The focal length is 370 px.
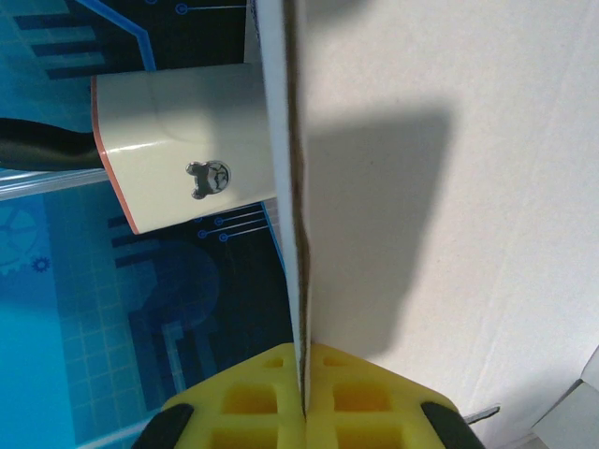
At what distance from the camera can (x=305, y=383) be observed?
6.6 cm

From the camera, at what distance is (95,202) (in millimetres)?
730

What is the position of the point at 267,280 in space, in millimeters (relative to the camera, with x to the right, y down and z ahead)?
(-68, 104, 737)

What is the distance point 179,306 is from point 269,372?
660 millimetres

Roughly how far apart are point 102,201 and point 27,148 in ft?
1.390

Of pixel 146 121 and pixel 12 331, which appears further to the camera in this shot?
pixel 12 331

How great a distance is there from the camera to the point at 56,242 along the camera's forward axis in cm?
68.8

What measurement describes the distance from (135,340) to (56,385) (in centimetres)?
13.6

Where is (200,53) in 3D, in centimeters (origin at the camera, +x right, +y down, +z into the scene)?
(-16.5, -28.9, 60.2)

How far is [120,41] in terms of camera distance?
0.538 metres

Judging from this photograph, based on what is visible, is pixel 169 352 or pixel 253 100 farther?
pixel 169 352

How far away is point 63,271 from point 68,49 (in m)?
0.385

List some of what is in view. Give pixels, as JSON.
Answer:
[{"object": "white paper box", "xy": [449, 188]}]

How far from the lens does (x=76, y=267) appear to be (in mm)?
678

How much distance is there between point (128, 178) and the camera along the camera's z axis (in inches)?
12.64

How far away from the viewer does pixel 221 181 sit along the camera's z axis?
36.3 centimetres

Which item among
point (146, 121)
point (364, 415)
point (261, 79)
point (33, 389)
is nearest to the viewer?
point (364, 415)

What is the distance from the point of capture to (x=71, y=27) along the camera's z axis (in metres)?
0.496
